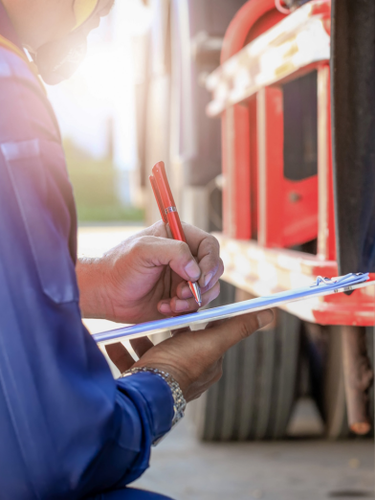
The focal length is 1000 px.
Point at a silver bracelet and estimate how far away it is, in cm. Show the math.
Location: (172, 387)
Edges: (142, 367), (185, 408)
Size in pixels = sqrt((185 - 142)**2 + (408 - 367)**2) = 59 px
True size ~ 5.5 cm
Distance = focal length * true size / size in pixels = 1000 * 5.5 / 59 = 93.2 cm
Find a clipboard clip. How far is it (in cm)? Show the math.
Location: (335, 280)
Edges: (310, 284), (362, 275)
Size in pixels = sqrt((362 - 310)**2 + (284 - 275)**2) = 53 px
True size ~ 5.5 cm
Distance = focal length * true size / size in pixels = 1000 * 5.5 / 53 = 103.8 cm
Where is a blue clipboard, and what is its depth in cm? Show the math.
Location: (236, 307)
Edges: (95, 340), (374, 281)
Size in pixels = sqrt((374 - 95)**2 + (340 - 281)**2) = 285 px
True size ~ 27.7 cm
Distance = focal length * true size / size in pixels = 1000 * 27.7 / 285 = 97.2 cm
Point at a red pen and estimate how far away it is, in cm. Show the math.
Location: (170, 214)
Edges: (155, 166), (199, 306)
Size in pixels = sqrt((199 - 155)**2 + (306 - 166)**2) = 147 px
True size ~ 15.5 cm
Distance = focal length * true size / size in pixels = 1000 * 15.5 / 147 = 105.4 cm
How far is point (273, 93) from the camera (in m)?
1.460
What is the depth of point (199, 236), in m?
1.086
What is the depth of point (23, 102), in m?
0.849
